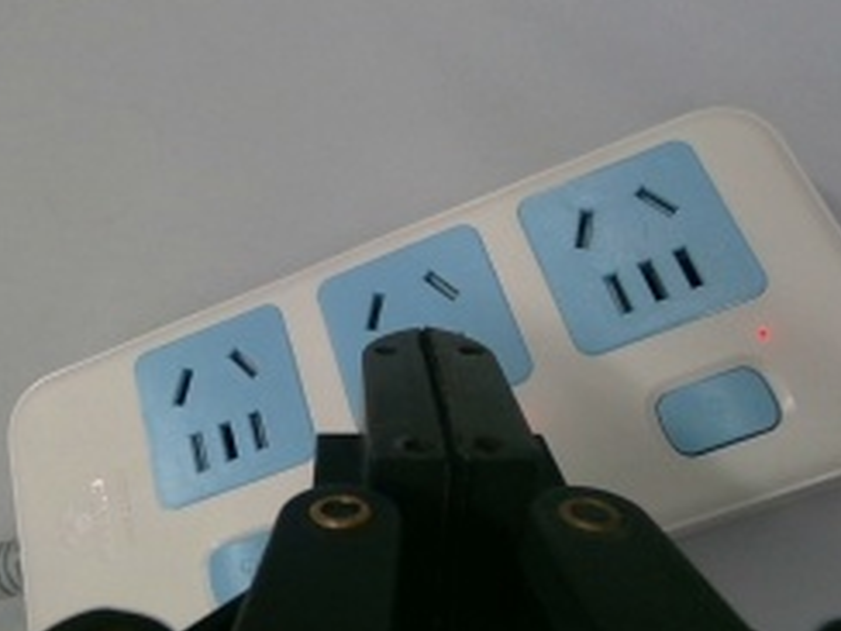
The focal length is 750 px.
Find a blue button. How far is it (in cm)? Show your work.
Location: (722, 408)
Endpoints: (667, 430), (770, 391)
Size in pixels = sqrt((770 - 667)**2 + (430 - 391)**2) = 110 px
True size ~ 1.7 cm
Depth = focal length * true size / size in pixels = 750 * 1.7 / 110 = 11.6 cm
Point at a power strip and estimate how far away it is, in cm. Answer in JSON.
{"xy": [656, 277], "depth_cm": 13.0}
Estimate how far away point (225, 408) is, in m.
0.15
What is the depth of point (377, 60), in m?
0.20
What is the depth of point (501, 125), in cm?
18.2
